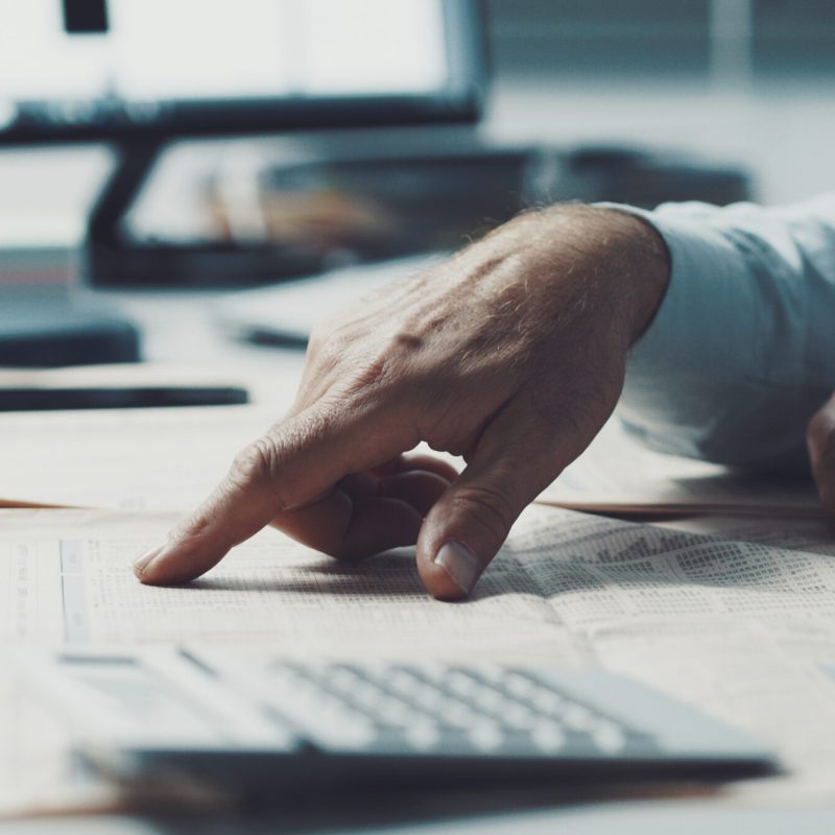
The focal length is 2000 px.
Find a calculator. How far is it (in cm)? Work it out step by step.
Pixel: (373, 721)
Opposite edges: (23, 674), (769, 753)
Size in pixels = sqrt((769 - 23)^2 + (753 - 674)^2) = 750 px
Physical size: about 19.3 cm
Depth = focal length * physical size / size in pixels = 2000 * 19.3 / 750 = 51.5 cm
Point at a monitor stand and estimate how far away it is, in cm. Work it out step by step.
Pixel: (164, 257)
Opposite edges: (91, 213), (314, 271)
Size in pixels = sqrt((314 - 91)^2 + (271 - 213)^2) = 230 px
Physical size: about 15.0 cm
Depth = focal length * physical size / size in pixels = 2000 * 15.0 / 230 = 130.4 cm
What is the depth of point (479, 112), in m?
1.322
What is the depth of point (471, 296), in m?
0.733
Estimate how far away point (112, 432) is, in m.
0.916
